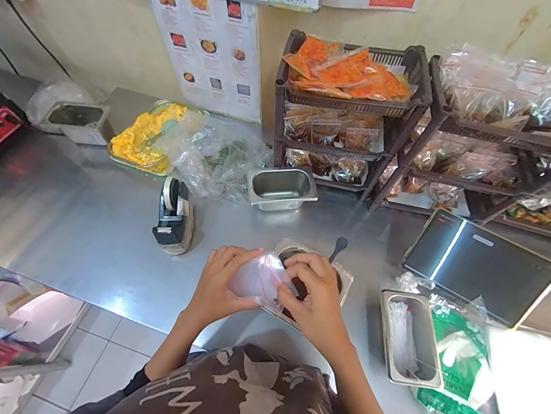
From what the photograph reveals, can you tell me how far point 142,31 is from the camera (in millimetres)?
870

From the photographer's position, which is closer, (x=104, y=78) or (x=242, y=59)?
(x=242, y=59)

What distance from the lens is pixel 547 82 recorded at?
45.4cm

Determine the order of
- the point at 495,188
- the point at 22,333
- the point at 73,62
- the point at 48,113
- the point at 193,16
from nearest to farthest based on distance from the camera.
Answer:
1. the point at 495,188
2. the point at 193,16
3. the point at 48,113
4. the point at 73,62
5. the point at 22,333

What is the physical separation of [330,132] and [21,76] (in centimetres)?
144.8

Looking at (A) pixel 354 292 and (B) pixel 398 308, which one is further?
(A) pixel 354 292

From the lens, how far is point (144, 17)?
825mm

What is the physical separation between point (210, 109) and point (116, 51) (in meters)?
0.451

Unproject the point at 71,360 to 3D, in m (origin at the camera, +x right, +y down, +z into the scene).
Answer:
(-1.077, 0.808, 1.276)

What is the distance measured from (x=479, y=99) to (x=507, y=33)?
0.894 ft

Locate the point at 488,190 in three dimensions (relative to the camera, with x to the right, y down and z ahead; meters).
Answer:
(0.499, -0.038, 0.566)

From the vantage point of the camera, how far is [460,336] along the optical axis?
55.5cm

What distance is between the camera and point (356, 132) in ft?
1.881

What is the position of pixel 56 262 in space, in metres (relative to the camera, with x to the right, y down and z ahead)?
(-0.561, 0.143, 0.621)

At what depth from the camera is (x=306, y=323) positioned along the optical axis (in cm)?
30.5

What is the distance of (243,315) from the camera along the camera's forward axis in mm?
572

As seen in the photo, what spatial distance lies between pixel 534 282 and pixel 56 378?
6.388 feet

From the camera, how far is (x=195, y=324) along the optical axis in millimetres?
372

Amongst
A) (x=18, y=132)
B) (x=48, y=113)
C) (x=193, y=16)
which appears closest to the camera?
(x=193, y=16)

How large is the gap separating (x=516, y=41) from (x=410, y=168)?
36.2 centimetres

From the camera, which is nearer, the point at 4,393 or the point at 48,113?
the point at 48,113

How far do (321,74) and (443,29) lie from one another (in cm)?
31.8

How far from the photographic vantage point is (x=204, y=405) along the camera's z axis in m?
0.247
